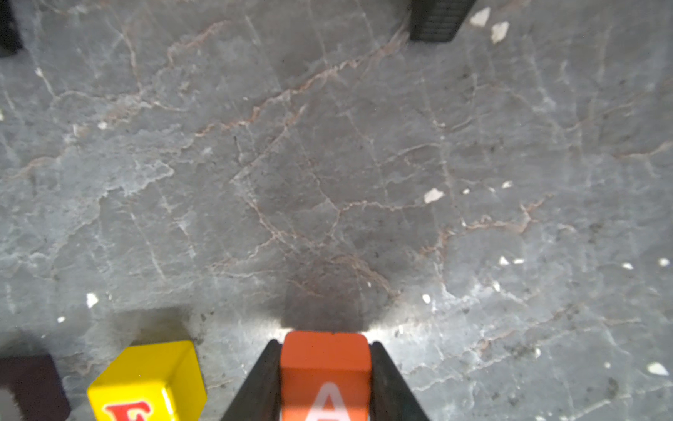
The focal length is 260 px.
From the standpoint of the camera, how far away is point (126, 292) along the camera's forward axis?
10.0 cm

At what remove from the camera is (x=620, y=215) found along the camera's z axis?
9.8cm

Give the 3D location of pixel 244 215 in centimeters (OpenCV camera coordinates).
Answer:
(-3.4, 0.1, 9.4)

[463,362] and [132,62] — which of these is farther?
[463,362]

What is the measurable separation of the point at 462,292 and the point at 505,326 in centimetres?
2.4

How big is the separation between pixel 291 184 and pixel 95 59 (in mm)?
73

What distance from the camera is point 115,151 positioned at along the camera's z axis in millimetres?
87

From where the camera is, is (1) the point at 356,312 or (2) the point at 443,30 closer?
(2) the point at 443,30

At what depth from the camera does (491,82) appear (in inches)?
3.38

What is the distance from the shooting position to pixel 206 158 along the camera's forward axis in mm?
89

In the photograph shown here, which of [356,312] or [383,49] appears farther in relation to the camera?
[356,312]

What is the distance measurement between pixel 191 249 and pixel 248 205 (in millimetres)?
28

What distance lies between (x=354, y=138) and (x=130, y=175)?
80 mm

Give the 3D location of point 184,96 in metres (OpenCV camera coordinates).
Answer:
(-0.051, -0.035, 0.083)

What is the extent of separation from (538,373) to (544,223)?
63mm

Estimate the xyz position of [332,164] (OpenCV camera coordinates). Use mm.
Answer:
(-2, -15, 90)

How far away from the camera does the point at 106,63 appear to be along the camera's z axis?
0.263 ft

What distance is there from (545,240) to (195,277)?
134 millimetres

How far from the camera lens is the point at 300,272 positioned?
0.100m

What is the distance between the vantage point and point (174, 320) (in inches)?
4.07

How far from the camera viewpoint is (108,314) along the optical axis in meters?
0.102
